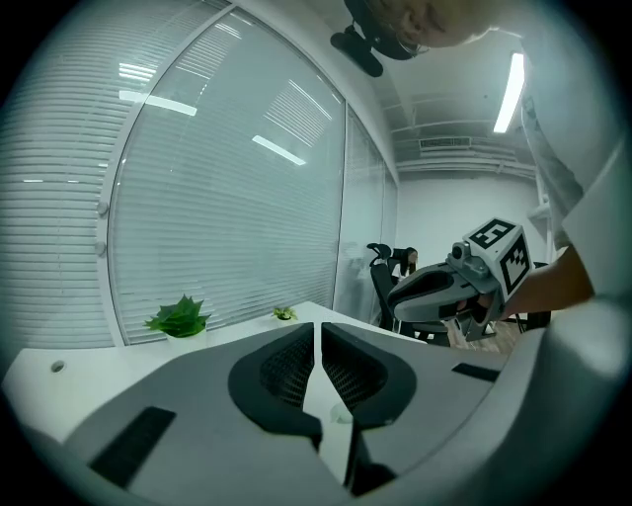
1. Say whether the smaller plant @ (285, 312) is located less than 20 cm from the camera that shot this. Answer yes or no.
No
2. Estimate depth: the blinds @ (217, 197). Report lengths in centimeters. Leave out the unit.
43.0
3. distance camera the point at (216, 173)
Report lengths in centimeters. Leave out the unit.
41.3
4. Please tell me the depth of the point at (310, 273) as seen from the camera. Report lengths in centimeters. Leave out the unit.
83.8
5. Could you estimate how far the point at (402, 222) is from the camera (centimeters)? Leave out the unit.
260.5
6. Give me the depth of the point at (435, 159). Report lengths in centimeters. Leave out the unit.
198.4
